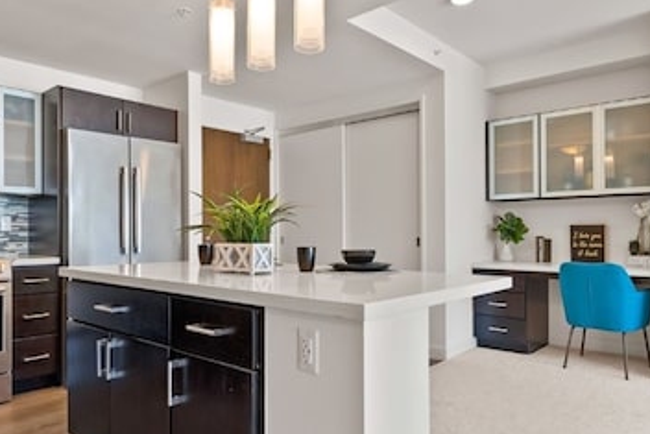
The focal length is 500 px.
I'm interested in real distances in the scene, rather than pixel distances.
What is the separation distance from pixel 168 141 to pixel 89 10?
130 centimetres

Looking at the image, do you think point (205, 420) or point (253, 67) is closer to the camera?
point (205, 420)

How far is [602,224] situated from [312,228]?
2.70 meters

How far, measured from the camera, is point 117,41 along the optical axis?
341cm

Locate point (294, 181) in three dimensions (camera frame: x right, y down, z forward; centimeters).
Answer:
(-34, -38, 549)

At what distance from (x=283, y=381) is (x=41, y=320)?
2606mm

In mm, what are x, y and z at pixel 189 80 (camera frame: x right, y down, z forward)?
(-1112, -1108, 4071)

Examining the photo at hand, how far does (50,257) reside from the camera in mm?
3366

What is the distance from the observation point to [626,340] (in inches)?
160

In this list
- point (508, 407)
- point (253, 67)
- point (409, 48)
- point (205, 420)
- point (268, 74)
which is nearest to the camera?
point (205, 420)

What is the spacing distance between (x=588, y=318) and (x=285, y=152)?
3.40m

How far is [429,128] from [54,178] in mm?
2893

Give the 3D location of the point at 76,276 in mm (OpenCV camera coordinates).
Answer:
(-1102, 265, 2180)

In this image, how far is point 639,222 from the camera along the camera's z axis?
401cm

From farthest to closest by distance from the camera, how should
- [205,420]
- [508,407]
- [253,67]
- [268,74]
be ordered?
1. [268,74]
2. [508,407]
3. [253,67]
4. [205,420]

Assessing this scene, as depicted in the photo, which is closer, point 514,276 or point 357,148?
point 514,276

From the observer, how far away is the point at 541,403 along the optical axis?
2.95 metres

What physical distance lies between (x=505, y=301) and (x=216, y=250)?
9.55ft

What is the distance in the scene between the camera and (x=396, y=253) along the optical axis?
4691 millimetres

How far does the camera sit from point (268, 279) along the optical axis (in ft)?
5.70

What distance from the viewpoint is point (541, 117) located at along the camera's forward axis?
14.2ft

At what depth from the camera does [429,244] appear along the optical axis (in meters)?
4.14

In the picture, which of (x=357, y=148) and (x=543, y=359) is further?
(x=357, y=148)
